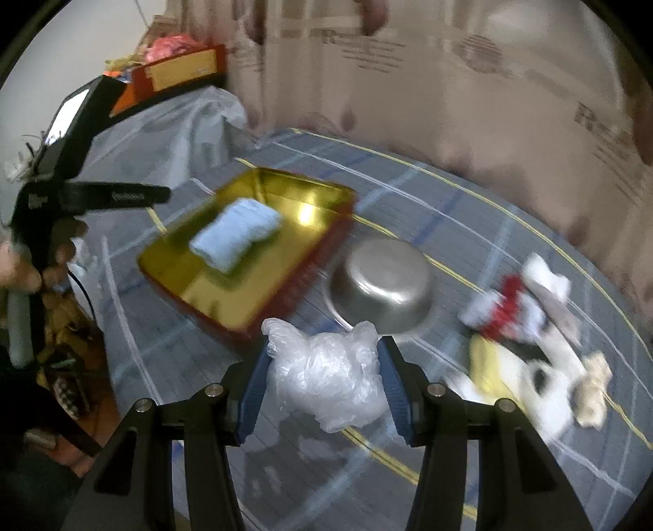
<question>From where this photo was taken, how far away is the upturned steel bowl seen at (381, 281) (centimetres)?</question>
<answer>22.3 centimetres.</answer>
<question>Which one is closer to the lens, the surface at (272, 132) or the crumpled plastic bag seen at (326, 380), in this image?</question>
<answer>The crumpled plastic bag seen at (326, 380).</answer>
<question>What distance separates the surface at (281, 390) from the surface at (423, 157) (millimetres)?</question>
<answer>522 millimetres.</answer>
